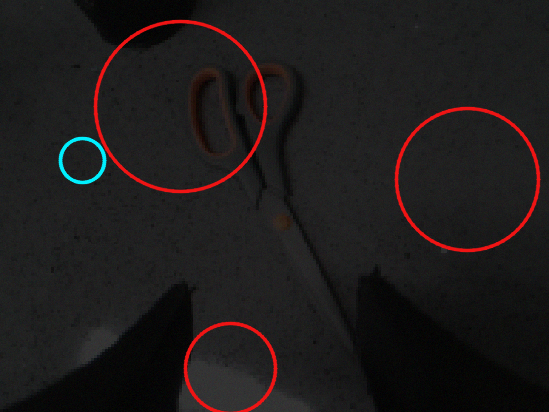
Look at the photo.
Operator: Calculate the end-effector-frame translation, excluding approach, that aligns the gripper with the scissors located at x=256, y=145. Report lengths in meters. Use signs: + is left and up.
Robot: +0.011, +0.010
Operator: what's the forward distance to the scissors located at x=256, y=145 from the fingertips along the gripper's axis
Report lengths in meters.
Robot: 0.157
